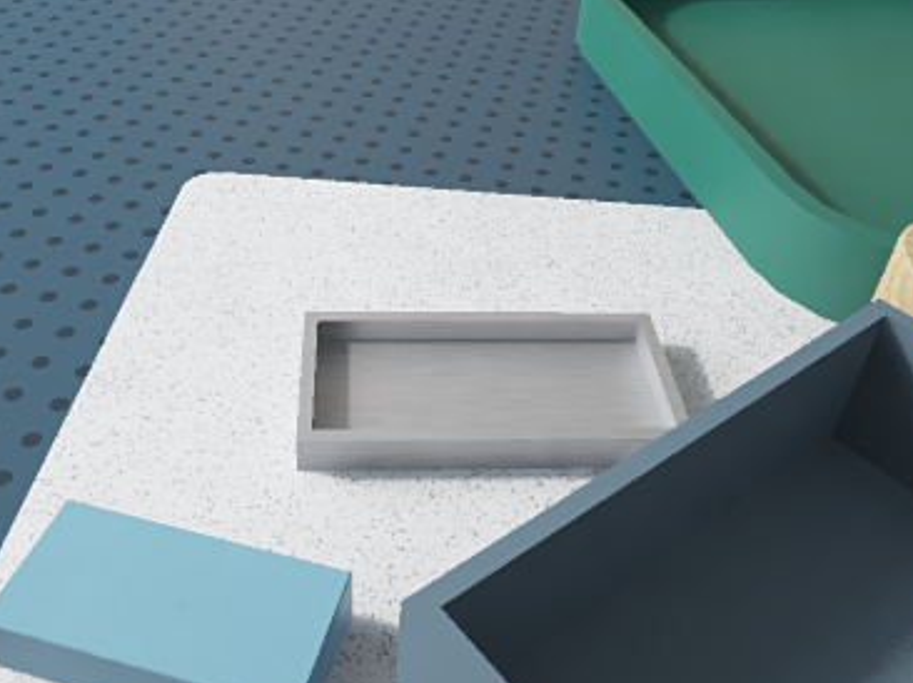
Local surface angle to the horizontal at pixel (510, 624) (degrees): 90°
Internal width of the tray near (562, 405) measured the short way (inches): 2 inches
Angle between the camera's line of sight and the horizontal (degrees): 41°
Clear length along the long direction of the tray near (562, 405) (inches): 4 inches
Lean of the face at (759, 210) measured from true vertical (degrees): 0°
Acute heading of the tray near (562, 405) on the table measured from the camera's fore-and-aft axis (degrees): 82°
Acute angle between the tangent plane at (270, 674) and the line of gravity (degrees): 90°
